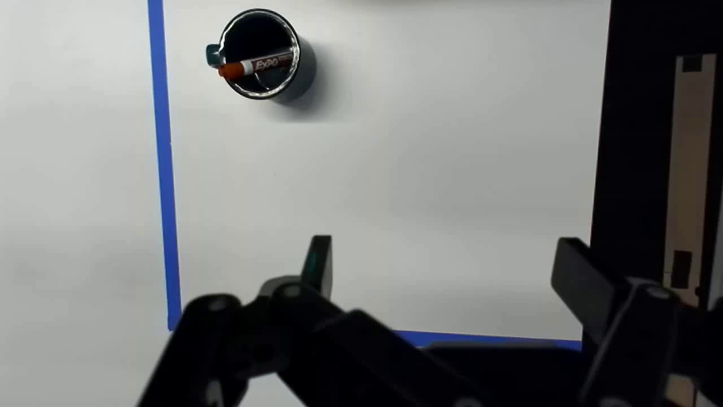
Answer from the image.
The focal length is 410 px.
Looking at this photo, what's the depth of the spot at (358,303) in centimetres? -> About 63 cm.
Looking at this photo, what's the depth of the spot at (679,106) in centimetres? -> About 126 cm.
Looking at this photo, what's the depth of the spot at (143,286) in centimetres? -> About 67 cm.
Looking at this photo, what's the depth of the spot at (351,39) in centimetres? -> About 57 cm.
Looking at this photo, what's the depth of the spot at (135,247) in centimetres? -> About 66 cm.
Looking at this photo, what's the depth of the spot at (528,86) in centimetres? -> About 54 cm.
distance the spot at (135,247) and the spot at (528,86)
Report lengths in centimetres. -> About 63 cm.
Let me know the depth of the spot at (483,243). Report lengths in centimetres. -> About 58 cm.
